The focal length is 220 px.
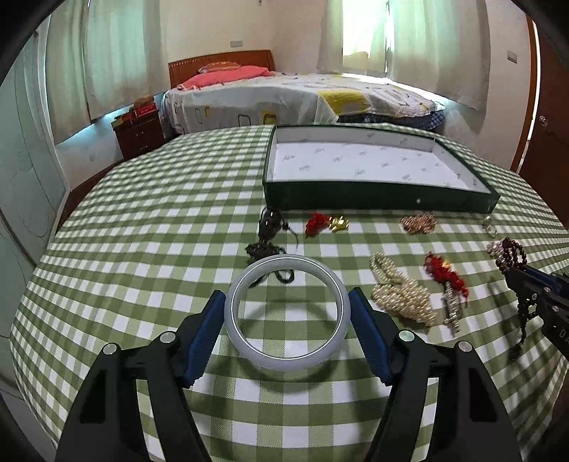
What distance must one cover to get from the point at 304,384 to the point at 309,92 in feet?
2.208

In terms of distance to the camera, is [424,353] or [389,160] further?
[389,160]

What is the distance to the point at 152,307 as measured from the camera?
0.144 meters

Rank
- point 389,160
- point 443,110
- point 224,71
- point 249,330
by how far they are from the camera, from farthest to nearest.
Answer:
point 224,71
point 443,110
point 389,160
point 249,330

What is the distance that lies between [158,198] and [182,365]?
26.5 centimetres

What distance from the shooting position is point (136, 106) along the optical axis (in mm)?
1378

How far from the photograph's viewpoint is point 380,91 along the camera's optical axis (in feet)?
2.904

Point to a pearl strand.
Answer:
(402, 295)

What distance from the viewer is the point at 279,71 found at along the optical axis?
221.3 centimetres

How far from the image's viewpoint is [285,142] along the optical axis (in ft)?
1.198

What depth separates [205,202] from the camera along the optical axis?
245 mm

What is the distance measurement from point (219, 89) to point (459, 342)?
1232mm

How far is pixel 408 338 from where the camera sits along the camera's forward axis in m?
0.070

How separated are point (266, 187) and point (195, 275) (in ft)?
0.340

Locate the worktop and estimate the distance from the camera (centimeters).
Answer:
(142, 227), 21.6 centimeters

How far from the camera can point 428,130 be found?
3.759ft

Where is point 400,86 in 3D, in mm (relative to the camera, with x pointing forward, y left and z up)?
(1303, -937, 1260)

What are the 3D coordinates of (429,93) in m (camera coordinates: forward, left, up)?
(1.171, -1.131, 1.148)

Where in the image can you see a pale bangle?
[286,313]

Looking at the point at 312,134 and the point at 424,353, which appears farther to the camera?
the point at 312,134

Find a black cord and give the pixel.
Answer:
(267, 235)
